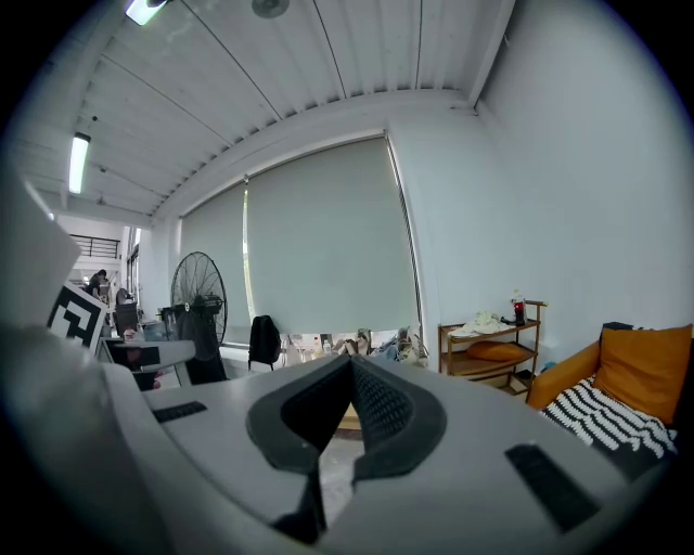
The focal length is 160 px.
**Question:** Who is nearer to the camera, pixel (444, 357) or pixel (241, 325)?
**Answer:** pixel (444, 357)

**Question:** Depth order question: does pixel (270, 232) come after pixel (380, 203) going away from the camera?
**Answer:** yes

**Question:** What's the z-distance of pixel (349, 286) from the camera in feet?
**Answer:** 4.8ft

